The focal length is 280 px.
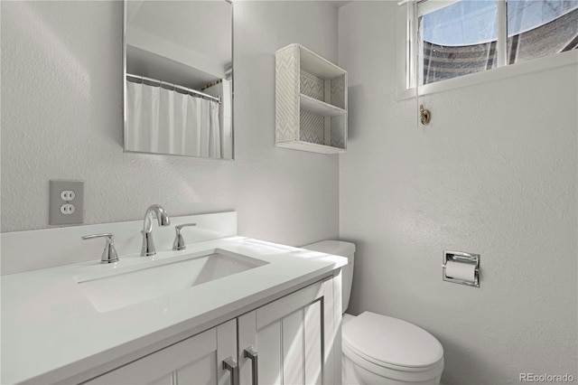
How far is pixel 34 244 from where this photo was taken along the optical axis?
2.60ft

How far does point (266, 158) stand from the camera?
1477 mm

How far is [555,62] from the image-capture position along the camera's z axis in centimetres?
123

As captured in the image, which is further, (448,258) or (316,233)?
(316,233)

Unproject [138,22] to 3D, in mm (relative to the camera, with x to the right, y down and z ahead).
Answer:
(-531, -602, 999)

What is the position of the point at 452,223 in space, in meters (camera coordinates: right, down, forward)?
(0.87, 0.17, 1.51)

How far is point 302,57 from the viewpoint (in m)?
1.54

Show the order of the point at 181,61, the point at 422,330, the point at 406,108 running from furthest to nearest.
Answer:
the point at 406,108 > the point at 422,330 > the point at 181,61

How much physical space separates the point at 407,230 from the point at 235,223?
102cm

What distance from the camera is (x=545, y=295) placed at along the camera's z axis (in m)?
1.26

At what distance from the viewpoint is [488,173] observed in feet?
4.59

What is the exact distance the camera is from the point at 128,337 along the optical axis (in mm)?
458

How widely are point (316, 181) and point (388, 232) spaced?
0.54 meters

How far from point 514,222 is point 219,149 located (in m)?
1.41

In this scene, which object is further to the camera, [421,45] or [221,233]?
[421,45]

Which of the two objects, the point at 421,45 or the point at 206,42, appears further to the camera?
the point at 421,45

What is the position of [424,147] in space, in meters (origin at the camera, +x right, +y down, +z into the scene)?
(0.77, -0.25, 1.59)

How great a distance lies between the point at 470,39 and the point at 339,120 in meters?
0.81

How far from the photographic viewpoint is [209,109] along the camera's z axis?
120 cm

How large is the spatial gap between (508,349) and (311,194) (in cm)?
124

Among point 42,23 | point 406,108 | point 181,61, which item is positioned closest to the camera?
point 42,23

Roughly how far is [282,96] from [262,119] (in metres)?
0.17

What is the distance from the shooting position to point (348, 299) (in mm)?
1711
